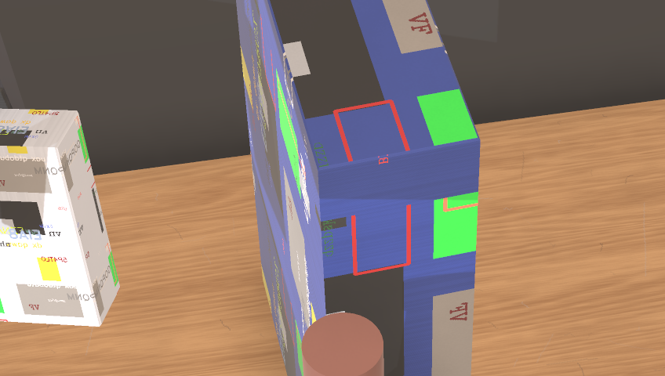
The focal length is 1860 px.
The nearer to the camera, of point (543, 93) and point (356, 97), is point (356, 97).
The distance between the lens and point (246, 199) is one hundred four centimetres.
From the viewpoint of this photo, point (285, 296) is eighty-eight centimetres away.
Of point (328, 84) and point (291, 367), the camera is farther from point (291, 367).
The estimated depth of point (435, 3) from the camera is one hundred one centimetres.
Straight-line distance, point (291, 367) to point (356, 97): twenty-seven centimetres.
